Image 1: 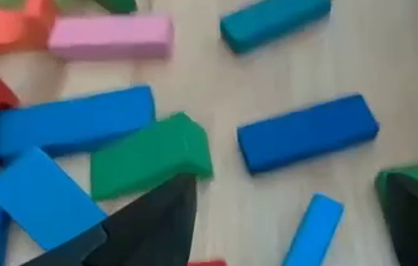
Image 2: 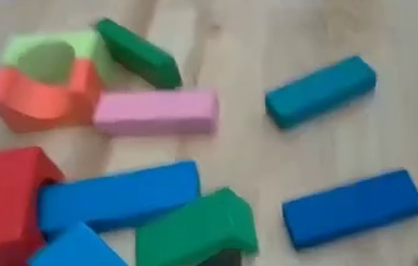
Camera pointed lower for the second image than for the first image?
no
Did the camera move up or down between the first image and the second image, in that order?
up
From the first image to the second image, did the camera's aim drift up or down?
up
